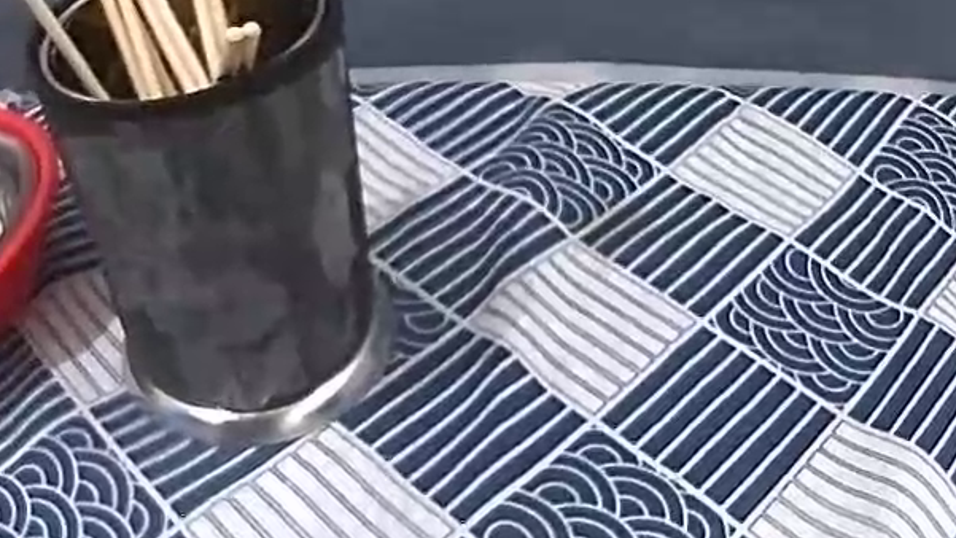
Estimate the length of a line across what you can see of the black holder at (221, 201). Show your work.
Real span ≈ 9.3 cm
Edge pixels: (97, 245), (357, 159)
Span in pixels = √((357 - 97)² + (245 - 159)²) = 274 px
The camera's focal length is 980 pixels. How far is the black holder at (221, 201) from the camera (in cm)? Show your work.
Depth = focal length · real span / span in pixels = 980 · 9.3 / 274 = 33.3 cm
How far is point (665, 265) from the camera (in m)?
0.431
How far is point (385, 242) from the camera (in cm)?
46.0
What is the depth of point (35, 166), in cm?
43.4
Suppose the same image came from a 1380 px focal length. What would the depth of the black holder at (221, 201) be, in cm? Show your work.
Depth = focal length · real span / span in pixels = 1380 · 9.3 / 274 = 46.8 cm
